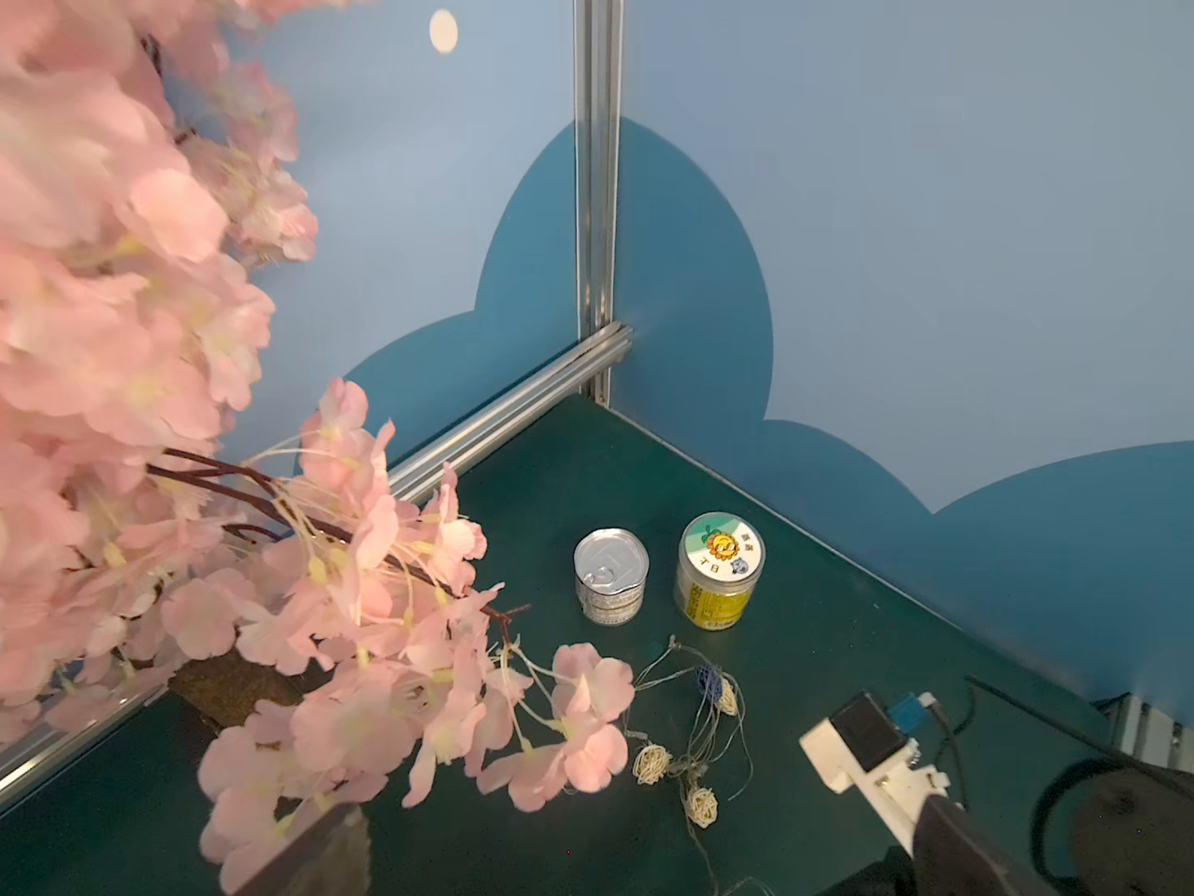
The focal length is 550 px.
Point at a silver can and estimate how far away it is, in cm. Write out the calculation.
Position in the image: (609, 556)
Edge pixels: (575, 576), (646, 576)
Apparent size = 646 - 575 = 71 px
Actual size ≈ 6.9 cm
Distance = focal length * actual size / apparent size = 550 * 6.9 / 71 = 53.5 cm
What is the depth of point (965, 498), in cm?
56.5
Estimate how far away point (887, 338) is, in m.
0.518
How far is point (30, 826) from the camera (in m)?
0.425
